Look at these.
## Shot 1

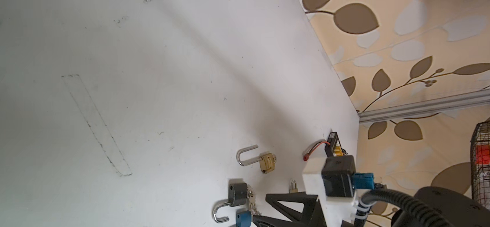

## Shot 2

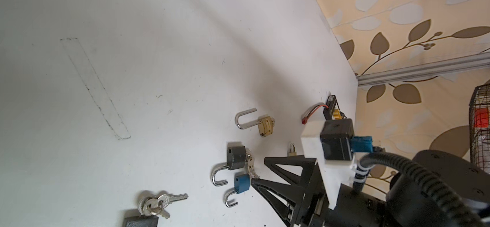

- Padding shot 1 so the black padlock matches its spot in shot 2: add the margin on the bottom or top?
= bottom
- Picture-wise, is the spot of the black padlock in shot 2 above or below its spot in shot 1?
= above
